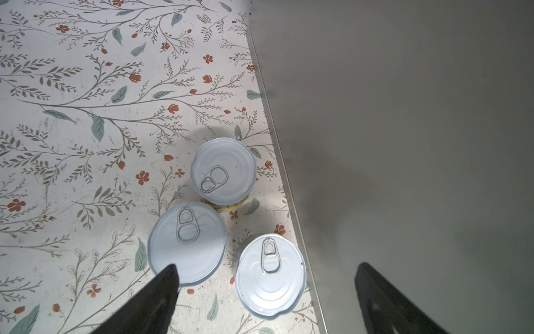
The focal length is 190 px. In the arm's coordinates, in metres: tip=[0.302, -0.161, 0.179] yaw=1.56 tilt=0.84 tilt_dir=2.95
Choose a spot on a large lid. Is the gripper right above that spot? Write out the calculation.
Large lid: at (271, 268)
Going straight down, the gripper lands at: (244, 258)
Gap right in the image ≈ 0.028 m
Gap up in the image ≈ -0.009 m
Image right, in the arm's axes = (cos(yaw), sin(yaw)) = (cos(1.56), sin(1.56)) = (0.011, 1.000)
Image up, in the arm's axes = (-sin(yaw), cos(yaw)) = (-1.000, 0.011)
Move = gap right * image right + gap up * image up = 0.028 * (0.011, 1.000) + (-0.009) * (-1.000, 0.011) = (0.009, 0.028) m
Goal = tip + move = (0.302, -0.161) + (0.009, 0.028) = (0.311, -0.133) m
Length of the move = sqrt(0.009^2 + 0.028^2) = 0.029 m
Lined up (within 0.02 m)? 0.029 >= 0.02, so no
